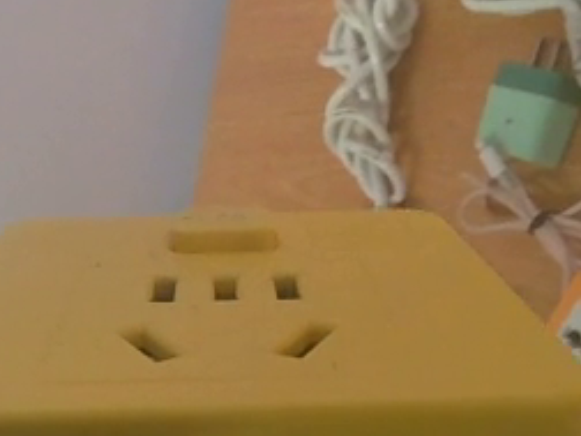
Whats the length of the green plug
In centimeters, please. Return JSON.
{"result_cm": 6.3}
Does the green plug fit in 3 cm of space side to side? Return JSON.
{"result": false}
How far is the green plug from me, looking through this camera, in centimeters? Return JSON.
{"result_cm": 43.5}
